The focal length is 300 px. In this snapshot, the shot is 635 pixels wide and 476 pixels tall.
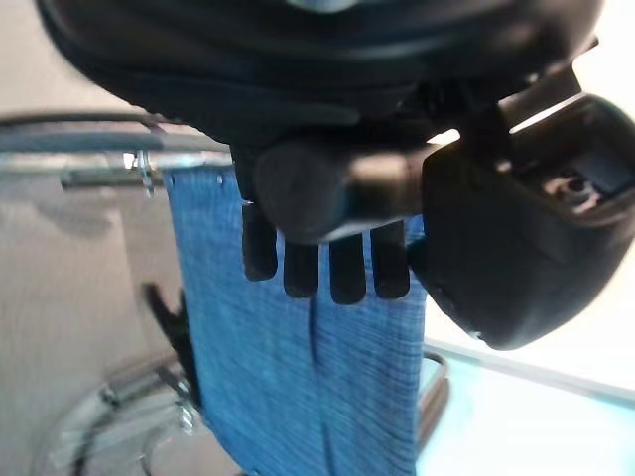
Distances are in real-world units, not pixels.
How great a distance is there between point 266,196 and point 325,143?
2.2 centimetres

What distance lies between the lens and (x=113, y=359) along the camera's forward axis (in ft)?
2.348

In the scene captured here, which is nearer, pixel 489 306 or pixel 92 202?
pixel 489 306

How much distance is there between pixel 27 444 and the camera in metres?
0.594

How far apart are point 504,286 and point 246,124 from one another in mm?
68

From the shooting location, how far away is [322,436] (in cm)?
24.7

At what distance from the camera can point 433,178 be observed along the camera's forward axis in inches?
2.82

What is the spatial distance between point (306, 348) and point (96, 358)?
696 millimetres

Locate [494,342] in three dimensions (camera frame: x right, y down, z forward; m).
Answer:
(0.041, 0.024, 0.077)

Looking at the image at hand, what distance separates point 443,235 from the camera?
74 mm

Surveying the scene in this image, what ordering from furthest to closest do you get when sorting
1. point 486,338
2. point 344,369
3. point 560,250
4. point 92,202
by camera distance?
point 92,202 > point 344,369 > point 486,338 > point 560,250

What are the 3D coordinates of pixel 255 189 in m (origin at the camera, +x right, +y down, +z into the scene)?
(-0.021, -0.016, 0.083)

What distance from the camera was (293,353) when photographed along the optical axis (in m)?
0.268

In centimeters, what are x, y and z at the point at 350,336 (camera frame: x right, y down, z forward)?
(1.3, 6.1, 21.2)

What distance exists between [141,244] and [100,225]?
0.303ft

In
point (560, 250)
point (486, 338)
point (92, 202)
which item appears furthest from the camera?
point (92, 202)

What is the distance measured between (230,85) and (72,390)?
88.0cm

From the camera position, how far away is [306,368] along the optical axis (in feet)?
0.830

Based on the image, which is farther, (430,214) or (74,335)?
(74,335)

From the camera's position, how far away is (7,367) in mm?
561

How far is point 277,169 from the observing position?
7.4cm

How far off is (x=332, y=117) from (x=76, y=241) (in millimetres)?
781

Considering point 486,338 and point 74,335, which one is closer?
point 486,338
